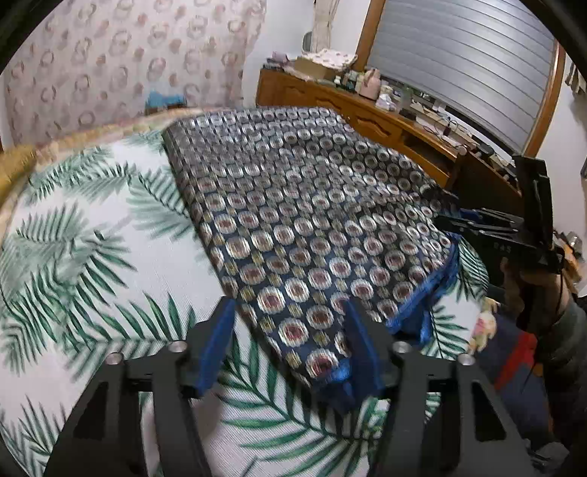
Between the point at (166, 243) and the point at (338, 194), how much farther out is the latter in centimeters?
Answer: 7.7 centimetres
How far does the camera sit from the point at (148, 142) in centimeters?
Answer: 26.9 centimetres
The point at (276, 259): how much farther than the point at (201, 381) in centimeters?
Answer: 10.5 centimetres
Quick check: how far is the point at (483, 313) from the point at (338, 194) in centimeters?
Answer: 21.2 centimetres
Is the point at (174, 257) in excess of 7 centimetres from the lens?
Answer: yes
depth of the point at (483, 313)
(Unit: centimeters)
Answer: 18.1 centimetres
